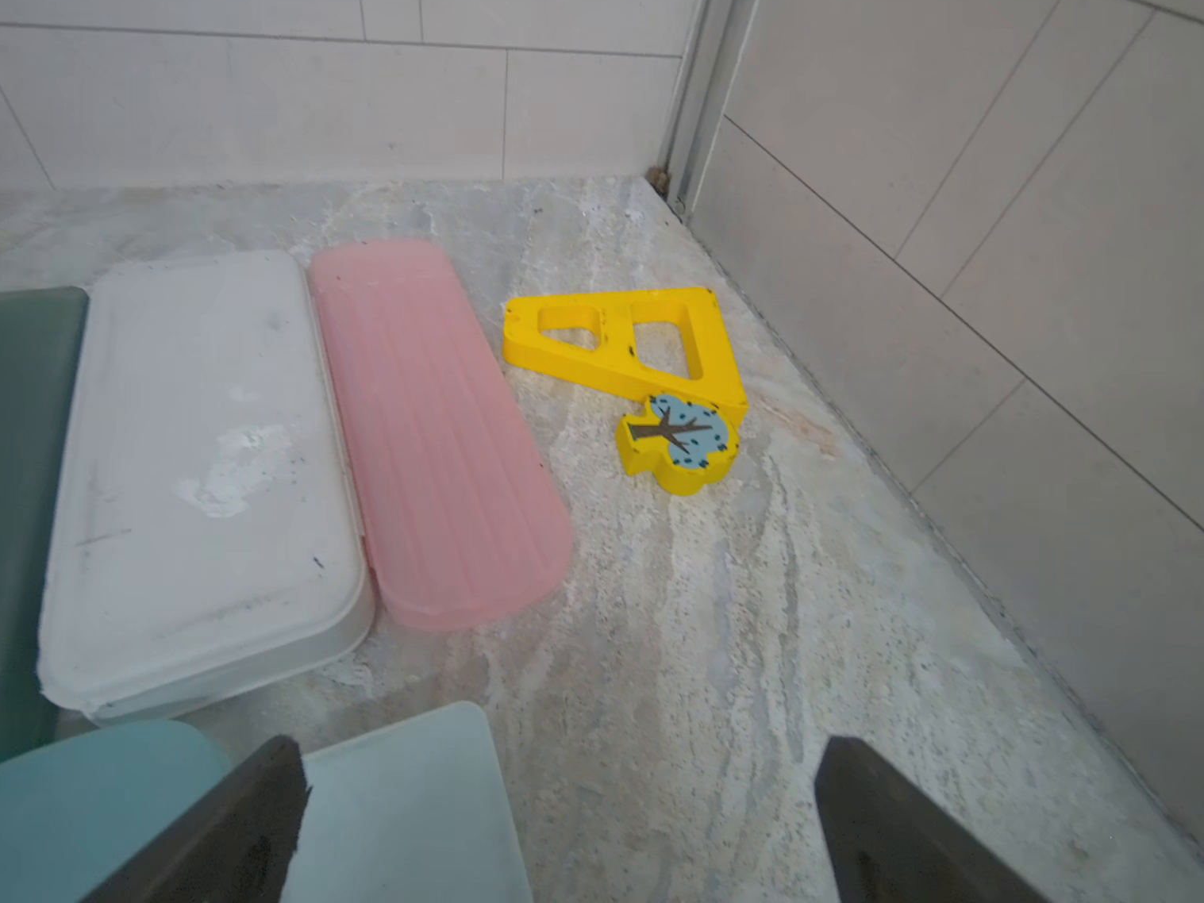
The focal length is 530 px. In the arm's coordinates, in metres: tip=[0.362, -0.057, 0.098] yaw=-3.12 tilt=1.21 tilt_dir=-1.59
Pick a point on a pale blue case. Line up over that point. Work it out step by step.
Pale blue case: at (404, 801)
Where the gripper would land: (531, 843)
Offset right in the image: about -0.037 m
Offset up in the image: about 0.007 m
Image right, in the arm's axes = (cos(yaw), sin(yaw)) = (cos(-3.12), sin(-3.12)) = (-1.000, -0.022)
Image up, in the arm's axes = (-sin(yaw), cos(yaw)) = (0.022, -1.000)
Move = offset right * image right + offset up * image up = -0.037 * (-1.000, -0.022) + 0.007 * (0.022, -1.000) = (0.037, -0.006) m
Goal = tip + move = (0.362, -0.057) + (0.037, -0.006) = (0.399, -0.063) m
Length of the move = sqrt(0.037^2 + (-0.006)^2) = 0.037 m
Lined up before moving (within 0.02 m)? 0.037 >= 0.02, so no
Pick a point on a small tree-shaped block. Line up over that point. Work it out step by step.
Small tree-shaped block: at (678, 443)
Where the gripper would land: (531, 843)
Offset right in the image: about 0.061 m
Offset up in the image: about 0.143 m
Image right, in the arm's axes = (cos(yaw), sin(yaw)) = (cos(-3.12), sin(-3.12)) = (-1.000, -0.022)
Image up, in the arm's axes = (-sin(yaw), cos(yaw)) = (0.022, -1.000)
Move = offset right * image right + offset up * image up = 0.061 * (-1.000, -0.022) + 0.143 * (0.022, -1.000) = (-0.058, -0.144) m
Goal = tip + move = (0.362, -0.057) + (-0.058, -0.144) = (0.304, -0.201) m
Length of the move = sqrt((-0.058)^2 + (-0.144)^2) = 0.155 m
Lined up before moving (within 0.02 m)? 0.155 >= 0.02, so no
